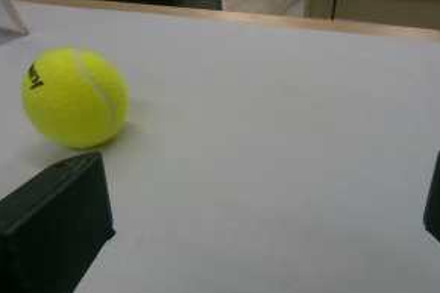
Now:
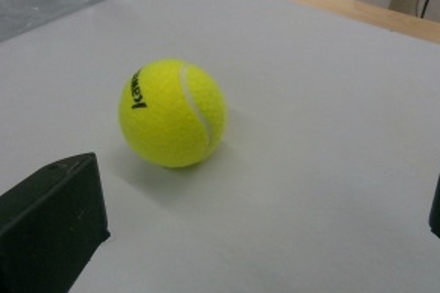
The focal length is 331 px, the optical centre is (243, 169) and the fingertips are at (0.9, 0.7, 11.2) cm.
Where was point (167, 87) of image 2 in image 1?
[61, 65]
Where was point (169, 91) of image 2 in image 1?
[63, 68]
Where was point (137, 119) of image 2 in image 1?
[36, 97]
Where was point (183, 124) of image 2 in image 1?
[81, 95]
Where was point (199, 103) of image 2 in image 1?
[94, 77]
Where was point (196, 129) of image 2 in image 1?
[94, 99]
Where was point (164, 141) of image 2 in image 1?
[66, 113]
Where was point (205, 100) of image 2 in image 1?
[100, 74]
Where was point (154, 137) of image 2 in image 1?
[55, 110]
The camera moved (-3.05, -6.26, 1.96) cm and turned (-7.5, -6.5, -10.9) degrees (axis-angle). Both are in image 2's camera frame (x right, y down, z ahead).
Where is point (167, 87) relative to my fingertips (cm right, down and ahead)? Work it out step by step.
Same point in image 1: (61, 65)
Lens distortion: small
Corrected for the turn = (61, 65) rotated by (7.5, 6.5, 10.9) degrees = (125, -8)
Disparity in y = -8 − 87 = -95 px
Pixels from centre = -8 − 169 = -177 px
Depth = (focal length × move down − pixels from centre × move ahead) ÷ disparity = (331 × (-6.26) − (-177) × 1.96) ÷ (-95) = (-2072.06 − (-346.92)) ÷ (-95) = -1725.14 ÷ (-95) = 18.2 cm
Right of the camera = (x − centre x) × depth ÷ focal length = (167 − 243) × 18.2 ÷ 331 = -4.2 cm
Down from the camera = (y − centre y) × depth ÷ focal length = (87 − 169) × 18.2 ÷ 331 = -4.5 cm
From the fingertips = (right, down, depth) − fingertips = (-4.2, -4.5, 18.2) − (0.9, 0.7, 11.2) = (-5.1, -5.2, 7.0) cm
Would closing now pinch that exact spot? no
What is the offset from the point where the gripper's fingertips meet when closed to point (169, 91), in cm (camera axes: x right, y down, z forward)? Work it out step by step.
Same point in image 1: (63, 68)
Lens distortion: small
Corrected for the turn = (63, 68) rotated by (7.5, 6.5, 10.9) degrees = (126, -4)
Disparity in y = -4 − 91 = -95 px
Pixels from centre = -4 − 169 = -173 px
Depth = (focal length × move down − pixels from centre × move ahead) ÷ disparity = (331 × (-6.26) − (-173) × 1.96) ÷ (-95) = (-2072.06 − (-339.08)) ÷ (-95) = -1732.98 ÷ (-95) = 18.2 cm
Right of the camera = (x − centre x) × depth ÷ focal length = (169 − 243) × 18.2 ÷ 331 = -4.1 cm
Down from the camera = (y − centre y) × depth ÷ focal length = (91 − 169) × 18.2 ÷ 331 = -4.3 cm
From the fingertips = (right, down, depth) − fingertips = (-4.1, -4.3, 18.2) − (0.9, 0.7, 11.2) = (-5.0, -5.0, 7.0) cm
Would closing now pinch that exact spot? no
